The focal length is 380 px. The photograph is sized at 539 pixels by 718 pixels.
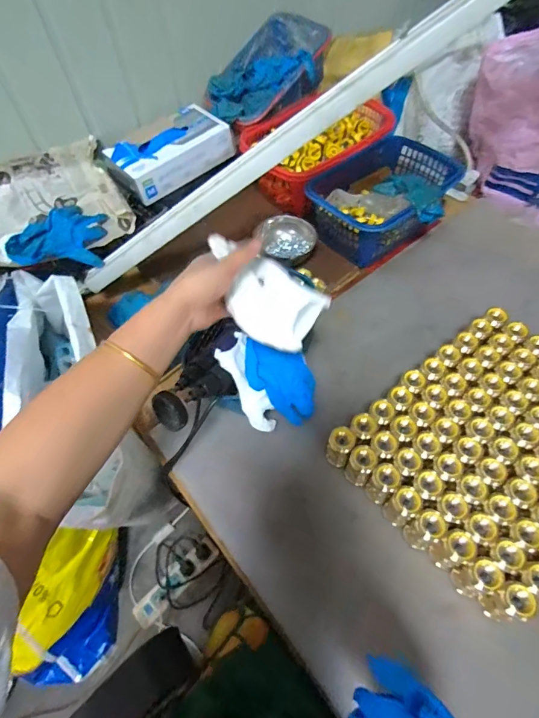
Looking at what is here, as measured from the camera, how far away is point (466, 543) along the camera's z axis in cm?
39.0

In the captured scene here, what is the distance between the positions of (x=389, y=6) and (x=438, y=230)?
797 millimetres

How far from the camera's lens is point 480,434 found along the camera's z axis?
46.0cm

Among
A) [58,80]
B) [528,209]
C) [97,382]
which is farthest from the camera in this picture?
[528,209]

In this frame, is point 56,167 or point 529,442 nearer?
point 529,442

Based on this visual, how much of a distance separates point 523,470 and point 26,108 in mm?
923

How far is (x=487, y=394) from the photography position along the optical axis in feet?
1.563

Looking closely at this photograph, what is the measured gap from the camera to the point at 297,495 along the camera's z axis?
0.513m

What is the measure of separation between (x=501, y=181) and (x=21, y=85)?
0.879 metres

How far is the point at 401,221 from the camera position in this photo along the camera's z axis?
2.034 ft

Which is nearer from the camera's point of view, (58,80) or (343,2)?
(58,80)

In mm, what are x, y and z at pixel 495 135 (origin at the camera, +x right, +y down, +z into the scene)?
(433, -430, 737)

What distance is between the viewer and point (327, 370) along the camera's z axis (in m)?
0.619

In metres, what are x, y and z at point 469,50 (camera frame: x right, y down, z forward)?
(0.466, -0.719, 0.894)

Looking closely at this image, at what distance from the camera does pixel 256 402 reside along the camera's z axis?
1.576 feet

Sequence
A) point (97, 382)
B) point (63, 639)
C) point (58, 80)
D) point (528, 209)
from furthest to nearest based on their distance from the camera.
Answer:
point (63, 639) → point (528, 209) → point (58, 80) → point (97, 382)

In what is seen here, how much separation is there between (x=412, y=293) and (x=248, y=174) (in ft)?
1.260

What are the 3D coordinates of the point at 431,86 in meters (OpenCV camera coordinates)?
(0.389, -0.655, 0.922)

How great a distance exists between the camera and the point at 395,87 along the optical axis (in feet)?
3.330

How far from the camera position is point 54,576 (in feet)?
2.473

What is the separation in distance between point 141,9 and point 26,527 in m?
0.857

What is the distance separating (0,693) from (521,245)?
861mm

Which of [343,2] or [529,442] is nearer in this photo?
[529,442]
